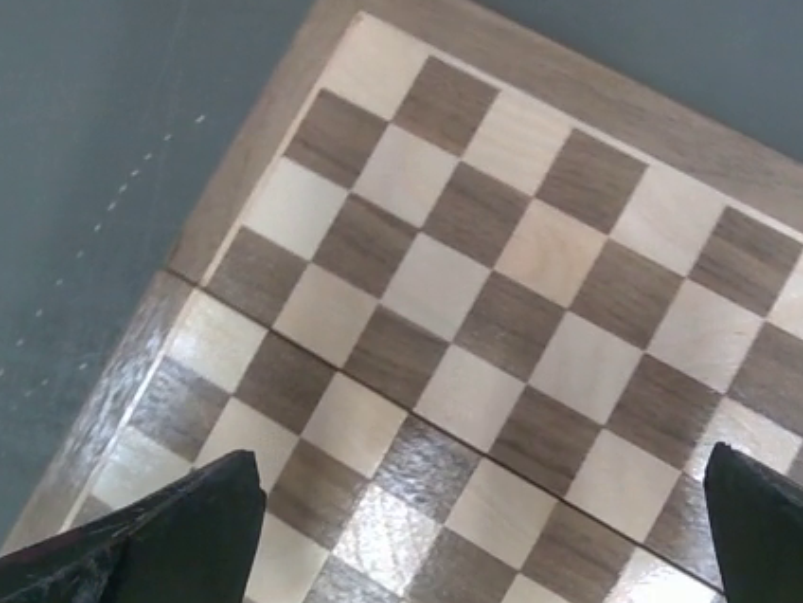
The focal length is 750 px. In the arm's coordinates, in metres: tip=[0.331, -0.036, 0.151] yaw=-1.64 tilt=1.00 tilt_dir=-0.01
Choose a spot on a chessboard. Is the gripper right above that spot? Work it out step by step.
Chessboard: pixel (480, 287)
Where the gripper would land: (521, 466)
Offset right in the picture: about -0.015 m
Offset up in the picture: about 0.063 m
Picture right, in the arm's axes = (cos(yaw), sin(yaw)) = (cos(-1.64), sin(-1.64)) = (-0.069, -0.998)
Picture up, in the arm's axes = (-sin(yaw), cos(yaw)) = (0.998, -0.069)
Move = offset right * picture right + offset up * picture up = -0.015 * (-0.069, -0.998) + 0.063 * (0.998, -0.069) = (0.064, 0.011) m
Target = tip + move = (0.331, -0.036) + (0.064, 0.011) = (0.395, -0.025) m
Length of the move = sqrt(0.064^2 + 0.011^2) = 0.065 m
Lined up (within 0.02 m)? 0.065 >= 0.02, so no
